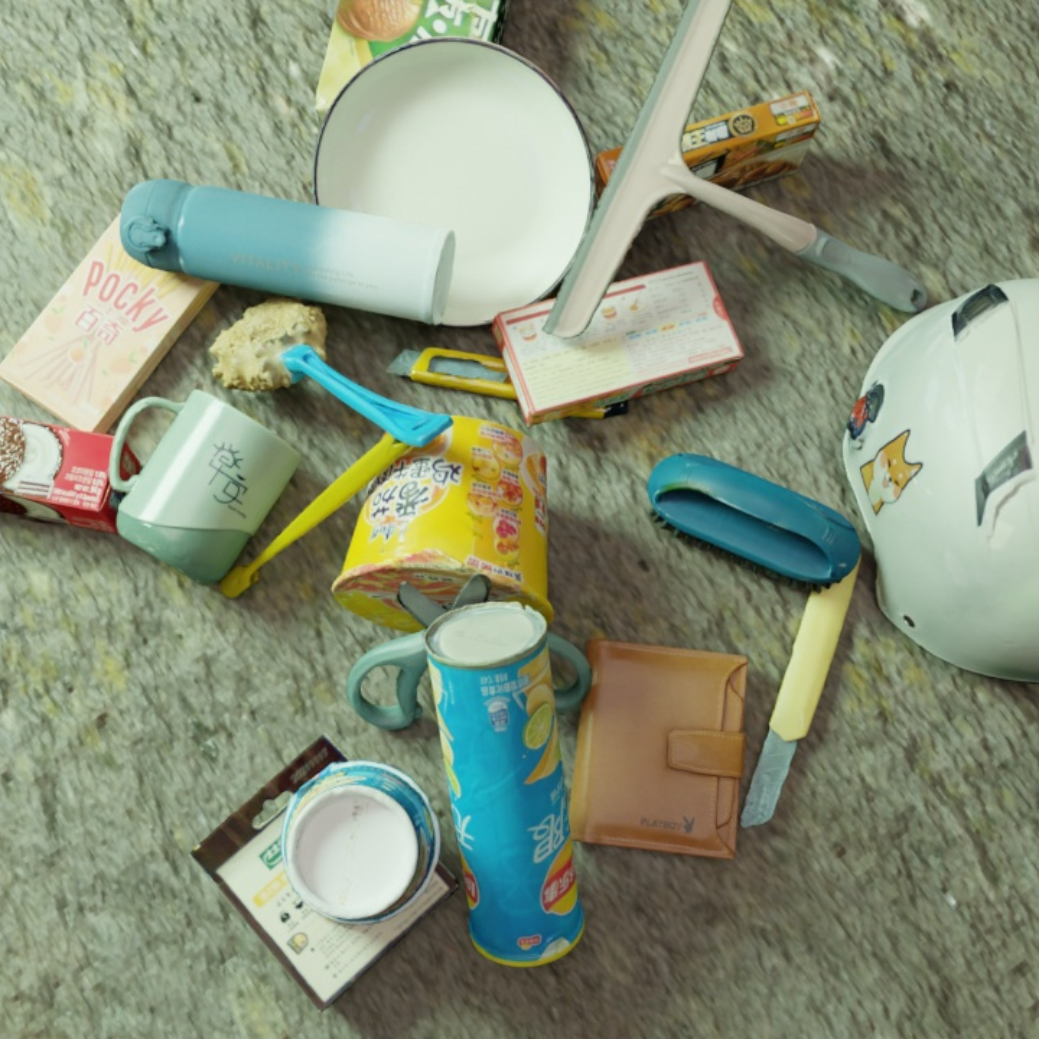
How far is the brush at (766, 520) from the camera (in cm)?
85.8
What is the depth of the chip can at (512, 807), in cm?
77.0
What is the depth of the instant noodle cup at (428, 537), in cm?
83.8
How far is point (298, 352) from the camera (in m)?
0.812
